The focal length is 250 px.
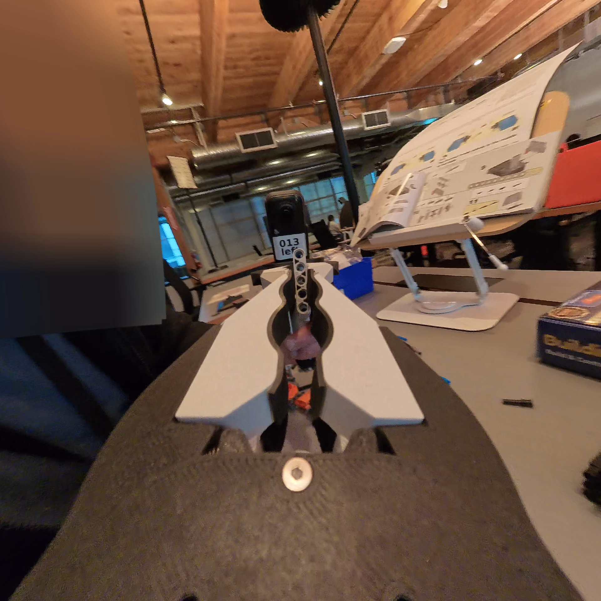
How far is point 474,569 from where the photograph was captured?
0.039 m

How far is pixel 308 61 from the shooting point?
11.144 feet

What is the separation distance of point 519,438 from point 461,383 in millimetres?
86

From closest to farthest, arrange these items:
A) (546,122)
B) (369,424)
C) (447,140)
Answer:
(369,424)
(546,122)
(447,140)

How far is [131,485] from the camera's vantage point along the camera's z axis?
0.051 m

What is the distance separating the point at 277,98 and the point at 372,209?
5.142 m

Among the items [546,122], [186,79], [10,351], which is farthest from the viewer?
[186,79]

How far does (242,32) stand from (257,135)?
148.3cm

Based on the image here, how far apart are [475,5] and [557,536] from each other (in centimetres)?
585.4

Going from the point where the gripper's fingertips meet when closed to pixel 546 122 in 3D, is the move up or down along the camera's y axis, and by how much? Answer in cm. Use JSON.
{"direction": "up", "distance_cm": 23.8}

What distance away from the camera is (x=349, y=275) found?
2.349 ft

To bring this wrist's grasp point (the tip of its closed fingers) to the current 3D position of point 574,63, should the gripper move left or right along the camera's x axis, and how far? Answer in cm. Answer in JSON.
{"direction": "right", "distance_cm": 511.0}

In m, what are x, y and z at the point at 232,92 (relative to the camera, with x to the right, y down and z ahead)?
(-1.113, -3.394, 4.120)

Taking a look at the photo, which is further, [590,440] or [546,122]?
[546,122]

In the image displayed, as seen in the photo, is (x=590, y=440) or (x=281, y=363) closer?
(x=281, y=363)

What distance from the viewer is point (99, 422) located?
24.3cm

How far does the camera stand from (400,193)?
496 mm

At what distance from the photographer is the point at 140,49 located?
9.542 ft

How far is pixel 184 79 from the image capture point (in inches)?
139.64

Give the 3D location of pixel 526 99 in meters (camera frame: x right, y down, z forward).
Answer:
(0.358, -0.318, 0.399)

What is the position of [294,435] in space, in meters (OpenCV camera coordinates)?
(-0.007, 0.166, 0.311)

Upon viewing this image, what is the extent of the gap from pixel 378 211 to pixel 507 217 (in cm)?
22.1

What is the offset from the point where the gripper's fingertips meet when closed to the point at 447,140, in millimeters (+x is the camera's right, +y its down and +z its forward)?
(288, -299, 343)

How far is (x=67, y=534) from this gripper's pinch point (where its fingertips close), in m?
0.129

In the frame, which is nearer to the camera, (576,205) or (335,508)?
(335,508)

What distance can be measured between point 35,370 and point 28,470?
0.249ft

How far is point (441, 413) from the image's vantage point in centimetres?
6.5
